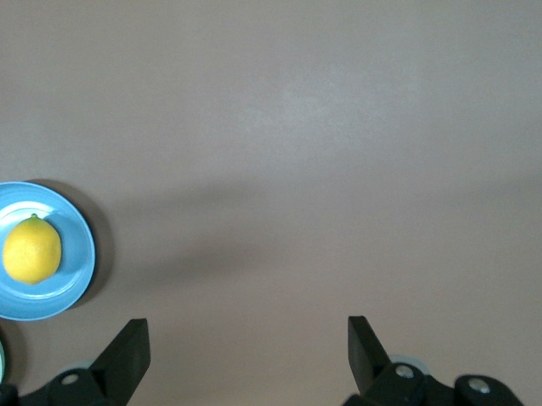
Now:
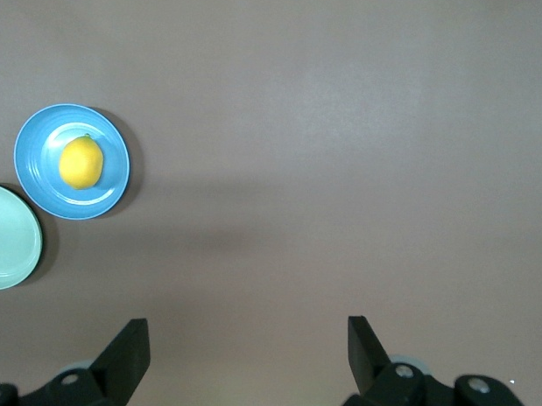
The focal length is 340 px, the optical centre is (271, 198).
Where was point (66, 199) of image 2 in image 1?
[26, 296]
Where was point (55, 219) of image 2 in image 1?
[18, 324]
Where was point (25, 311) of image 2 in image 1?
out of view
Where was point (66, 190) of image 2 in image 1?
[23, 286]
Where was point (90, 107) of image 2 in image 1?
[31, 180]
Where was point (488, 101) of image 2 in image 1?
[495, 79]
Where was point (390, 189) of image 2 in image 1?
[405, 202]
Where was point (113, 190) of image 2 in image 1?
[80, 272]
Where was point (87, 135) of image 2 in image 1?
[34, 215]
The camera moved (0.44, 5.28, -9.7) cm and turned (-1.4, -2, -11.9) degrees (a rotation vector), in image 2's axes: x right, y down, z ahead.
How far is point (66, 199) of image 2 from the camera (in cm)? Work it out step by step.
Match in image 1: (26, 296)
Lens distortion: small
Corrected for the turn = (26, 296) rotated by (1.4, 2, 11.9) degrees = (31, 235)
Disparity in y = 235 - 199 = 36 px
Pixels from centre = 235 - 198 = 37 px
Depth = (focal length * move down - pixels from centre * move ahead) / disparity = (340 * 5.28 - 37 * (-9.7)) / 36 = (1795.2 - (-358.9)) / 36 = 2154.1 / 36 = 59.8 cm
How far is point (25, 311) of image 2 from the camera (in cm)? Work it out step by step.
Match in image 1: out of view, so can't triangulate
Depth: about 65.1 cm
